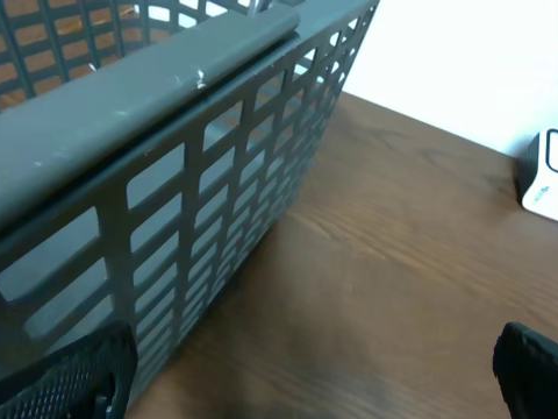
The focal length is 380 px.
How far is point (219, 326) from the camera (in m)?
0.326
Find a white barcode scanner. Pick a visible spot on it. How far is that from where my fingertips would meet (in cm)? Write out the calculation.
Where the fingertips would meet: pixel (309, 343), depth ~ 9.5 cm
White barcode scanner: pixel (557, 180), depth ~ 51.9 cm
Forward = object depth - fingertip depth = 51.9 - 9.5 = 42.4 cm
Right of the fingertips ~ 33.9 cm
Down from the fingertips ~ -7.3 cm
Straight-line distance = sqrt(forward**2 + right**2 + down**2) = sqrt(42.4**2 + 33.9**2 + (-7.3)**2) = 54.8 cm
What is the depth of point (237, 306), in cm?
34.3
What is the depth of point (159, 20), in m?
0.395
